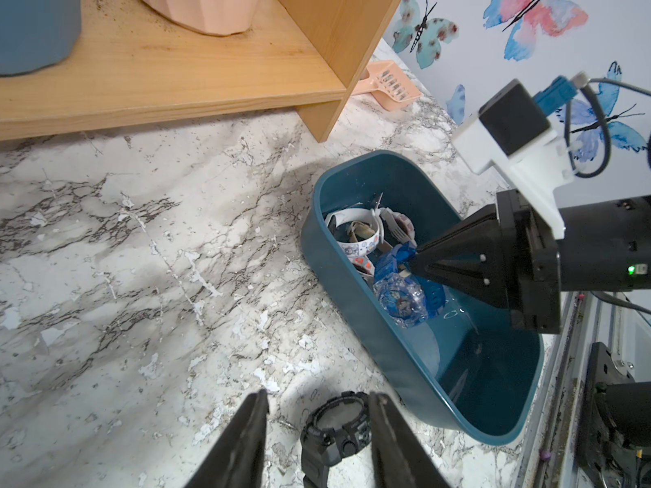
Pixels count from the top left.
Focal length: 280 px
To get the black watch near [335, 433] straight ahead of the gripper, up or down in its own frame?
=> down
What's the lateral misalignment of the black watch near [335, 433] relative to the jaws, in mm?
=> 12 right
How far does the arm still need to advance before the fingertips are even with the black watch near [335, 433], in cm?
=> 4
